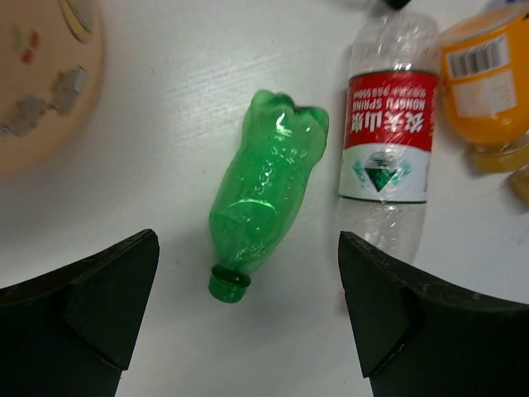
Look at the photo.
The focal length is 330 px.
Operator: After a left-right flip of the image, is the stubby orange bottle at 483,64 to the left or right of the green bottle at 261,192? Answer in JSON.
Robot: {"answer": "left"}
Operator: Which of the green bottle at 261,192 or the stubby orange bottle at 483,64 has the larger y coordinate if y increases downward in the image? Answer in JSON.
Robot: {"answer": "the green bottle"}
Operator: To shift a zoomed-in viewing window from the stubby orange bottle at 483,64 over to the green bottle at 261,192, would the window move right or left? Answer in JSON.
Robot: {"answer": "left"}
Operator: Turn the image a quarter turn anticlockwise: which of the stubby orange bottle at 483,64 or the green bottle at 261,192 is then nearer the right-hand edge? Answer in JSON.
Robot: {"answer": "the green bottle"}
